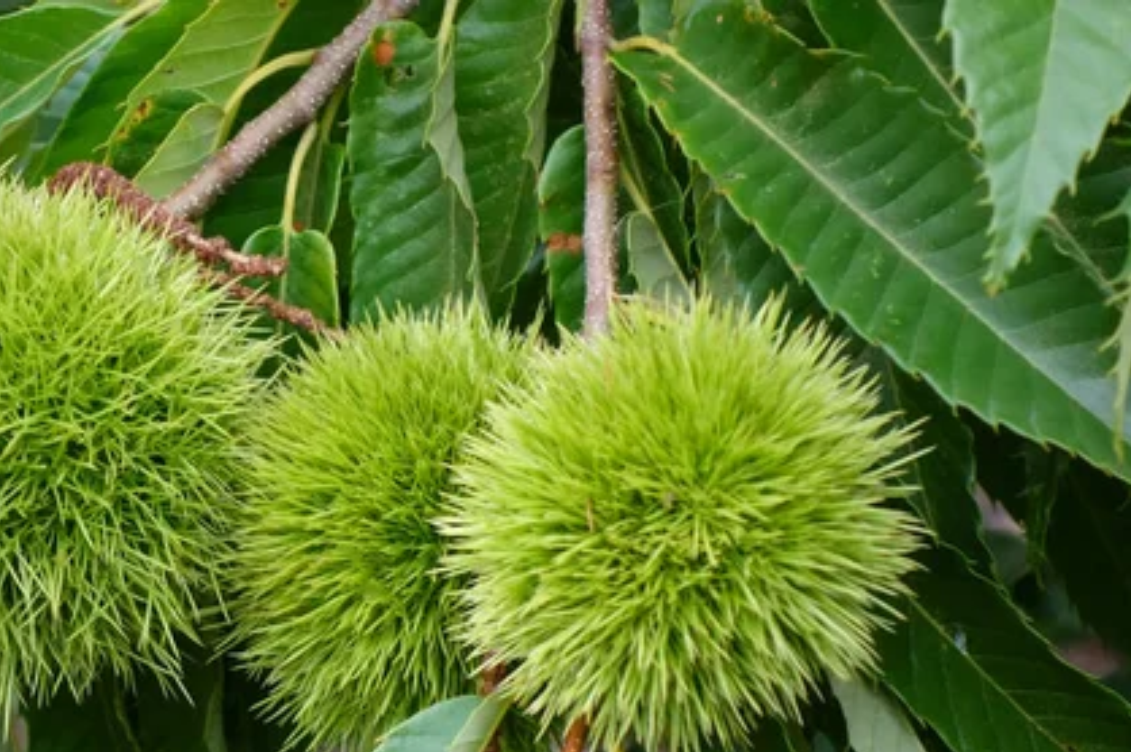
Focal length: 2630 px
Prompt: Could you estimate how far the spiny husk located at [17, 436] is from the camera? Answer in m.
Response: 0.346 meters.

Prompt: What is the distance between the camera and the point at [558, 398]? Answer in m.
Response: The point at [558, 398] sits about 0.339 meters away.

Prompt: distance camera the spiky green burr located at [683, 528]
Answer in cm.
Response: 32.9 centimeters from the camera.

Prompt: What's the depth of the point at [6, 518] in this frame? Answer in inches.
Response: Its depth is about 13.8 inches.

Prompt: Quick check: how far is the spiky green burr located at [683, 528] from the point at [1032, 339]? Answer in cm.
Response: Straight line: 5.7 centimeters.

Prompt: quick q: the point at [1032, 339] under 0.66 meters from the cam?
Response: yes

